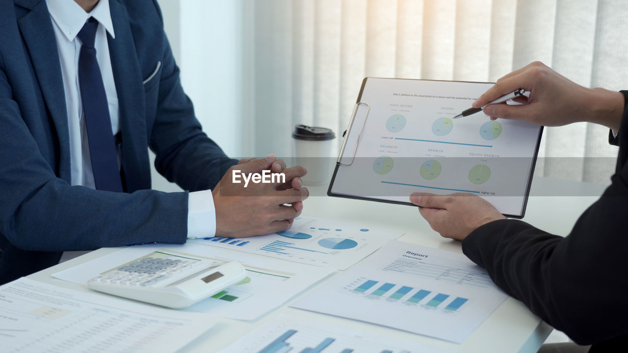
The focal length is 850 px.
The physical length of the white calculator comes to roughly 18.4 centimetres.
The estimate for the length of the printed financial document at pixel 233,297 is 33.9 centimetres.
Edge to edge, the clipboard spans 19.0 centimetres.
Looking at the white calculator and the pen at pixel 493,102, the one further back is the pen.
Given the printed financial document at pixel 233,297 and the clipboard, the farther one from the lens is the clipboard.
